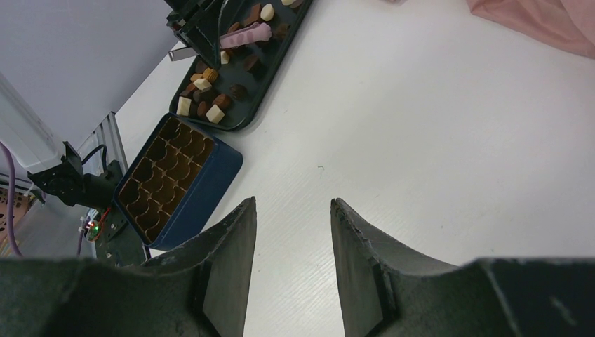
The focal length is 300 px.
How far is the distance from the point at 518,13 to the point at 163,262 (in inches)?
16.59

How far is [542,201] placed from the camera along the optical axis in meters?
0.258

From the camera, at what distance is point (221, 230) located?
10.0 centimetres

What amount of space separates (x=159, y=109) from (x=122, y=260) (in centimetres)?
33.3

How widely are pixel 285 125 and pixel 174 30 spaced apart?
8.77 inches

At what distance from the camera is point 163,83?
0.718 meters

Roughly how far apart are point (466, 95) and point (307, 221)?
0.228m

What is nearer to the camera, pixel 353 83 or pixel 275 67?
pixel 353 83

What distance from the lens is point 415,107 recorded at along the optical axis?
1.163ft

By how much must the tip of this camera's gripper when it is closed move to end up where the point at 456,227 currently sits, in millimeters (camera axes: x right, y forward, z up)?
(153, 135, -38)

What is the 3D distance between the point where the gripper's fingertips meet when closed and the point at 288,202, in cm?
24.8

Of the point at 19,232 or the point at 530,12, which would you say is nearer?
the point at 530,12

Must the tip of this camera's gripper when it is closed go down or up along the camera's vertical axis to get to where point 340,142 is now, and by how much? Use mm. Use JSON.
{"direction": "up", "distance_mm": 51}

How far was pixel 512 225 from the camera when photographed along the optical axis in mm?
262

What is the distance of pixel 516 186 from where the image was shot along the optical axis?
0.272 metres

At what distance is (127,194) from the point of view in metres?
0.525

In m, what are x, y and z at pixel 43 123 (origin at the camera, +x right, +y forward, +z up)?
(-0.415, 0.493, 0.075)

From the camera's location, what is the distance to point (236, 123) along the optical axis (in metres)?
0.515

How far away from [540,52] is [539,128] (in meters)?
0.088

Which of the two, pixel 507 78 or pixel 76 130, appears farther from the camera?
pixel 76 130

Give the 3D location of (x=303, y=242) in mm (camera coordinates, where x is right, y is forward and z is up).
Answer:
(9, 363, -87)

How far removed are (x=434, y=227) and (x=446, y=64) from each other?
0.640 feet

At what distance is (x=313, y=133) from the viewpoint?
42.0 cm

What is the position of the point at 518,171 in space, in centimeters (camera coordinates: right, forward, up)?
(20.4, 27.5, -0.2)

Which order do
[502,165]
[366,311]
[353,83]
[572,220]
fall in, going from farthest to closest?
1. [353,83]
2. [502,165]
3. [572,220]
4. [366,311]

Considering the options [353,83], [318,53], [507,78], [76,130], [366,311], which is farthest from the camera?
[76,130]

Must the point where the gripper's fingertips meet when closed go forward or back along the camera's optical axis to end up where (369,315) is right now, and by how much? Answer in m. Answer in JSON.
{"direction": "back", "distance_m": 0.082}
